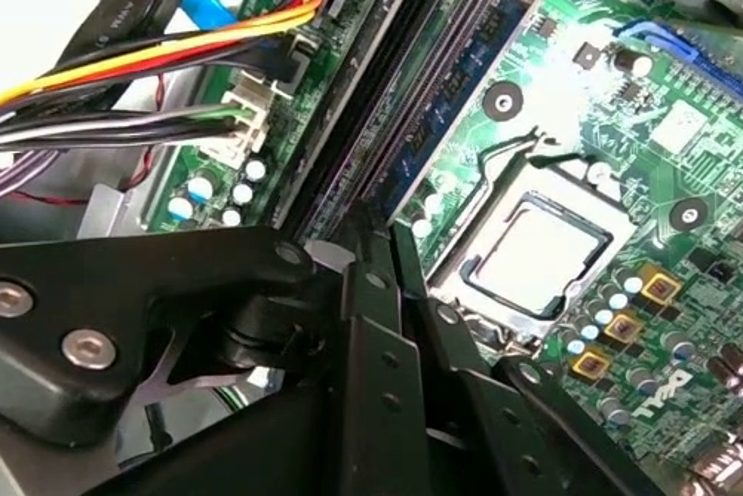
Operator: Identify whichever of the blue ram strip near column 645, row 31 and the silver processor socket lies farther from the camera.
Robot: The silver processor socket.
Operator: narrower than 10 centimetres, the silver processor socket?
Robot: Yes.
